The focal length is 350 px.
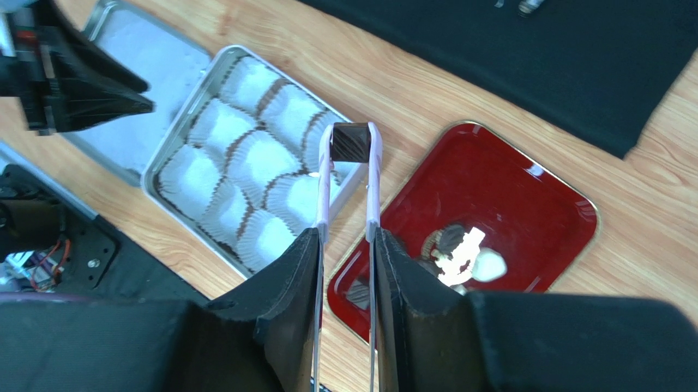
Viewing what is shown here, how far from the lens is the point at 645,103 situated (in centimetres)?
31.3

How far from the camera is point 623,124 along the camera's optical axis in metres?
0.315

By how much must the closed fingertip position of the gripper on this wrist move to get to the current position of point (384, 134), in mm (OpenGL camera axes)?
(43, 80, -220)

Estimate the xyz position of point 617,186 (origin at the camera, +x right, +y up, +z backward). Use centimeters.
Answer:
(25.6, 0.8, -32.6)

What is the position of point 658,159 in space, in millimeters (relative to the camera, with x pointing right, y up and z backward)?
(288, 32, -319)

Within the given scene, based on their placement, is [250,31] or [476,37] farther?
[250,31]

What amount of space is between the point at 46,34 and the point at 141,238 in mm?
248

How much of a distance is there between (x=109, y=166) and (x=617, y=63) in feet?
1.845

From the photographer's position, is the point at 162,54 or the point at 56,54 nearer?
the point at 56,54

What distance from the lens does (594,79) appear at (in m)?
0.322

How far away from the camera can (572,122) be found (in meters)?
0.324

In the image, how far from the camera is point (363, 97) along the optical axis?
375 millimetres

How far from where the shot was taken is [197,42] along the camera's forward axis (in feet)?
1.363

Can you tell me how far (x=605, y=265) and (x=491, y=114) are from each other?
17.9 centimetres

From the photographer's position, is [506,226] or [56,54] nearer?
[56,54]

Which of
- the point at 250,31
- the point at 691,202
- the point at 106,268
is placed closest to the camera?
the point at 691,202

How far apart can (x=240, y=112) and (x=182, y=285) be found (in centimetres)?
21.5

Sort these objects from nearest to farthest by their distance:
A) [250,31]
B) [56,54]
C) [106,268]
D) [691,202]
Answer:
[56,54] → [691,202] → [250,31] → [106,268]

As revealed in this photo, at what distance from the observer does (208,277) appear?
0.409 metres

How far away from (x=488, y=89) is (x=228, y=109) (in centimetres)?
26.8

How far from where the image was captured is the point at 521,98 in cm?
33.5

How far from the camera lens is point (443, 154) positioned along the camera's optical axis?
35.5 cm

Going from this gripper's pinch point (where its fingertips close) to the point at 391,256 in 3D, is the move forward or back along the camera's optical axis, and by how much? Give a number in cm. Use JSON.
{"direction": "back", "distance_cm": 4.4}

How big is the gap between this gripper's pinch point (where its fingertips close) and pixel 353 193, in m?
0.226

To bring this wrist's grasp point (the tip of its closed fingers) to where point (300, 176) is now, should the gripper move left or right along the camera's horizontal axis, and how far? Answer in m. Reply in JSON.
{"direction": "left", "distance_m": 0.043}

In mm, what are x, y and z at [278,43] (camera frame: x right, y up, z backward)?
(-75, 171, -395)

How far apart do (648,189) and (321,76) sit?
33.6 cm
